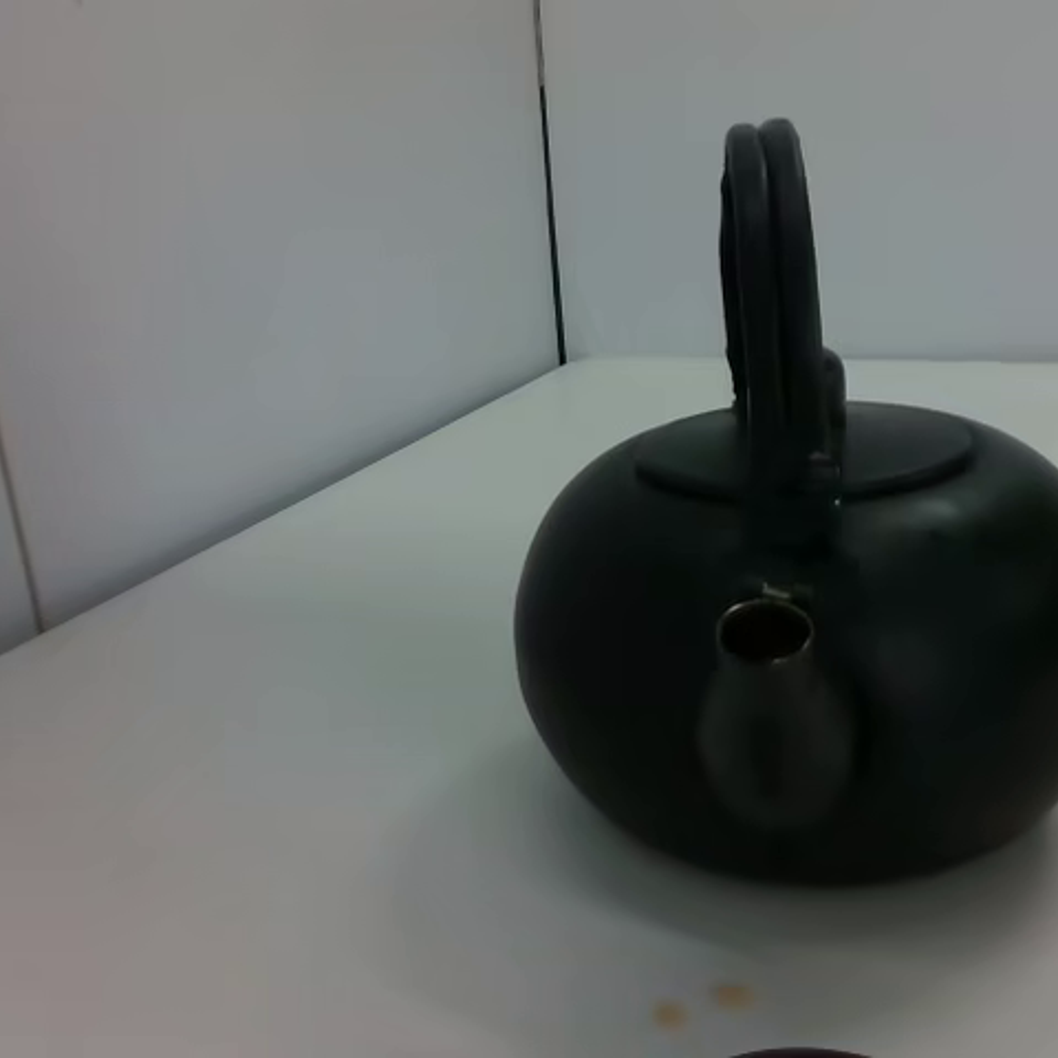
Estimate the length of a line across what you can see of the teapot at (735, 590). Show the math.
True size ≈ 11.8 cm
Edges: (545, 740), (958, 417)
Apparent size = √((958 − 545)² + (740 − 417)²) = 524 px
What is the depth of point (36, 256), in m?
0.487
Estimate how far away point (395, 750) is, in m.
0.375
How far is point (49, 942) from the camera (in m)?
0.307
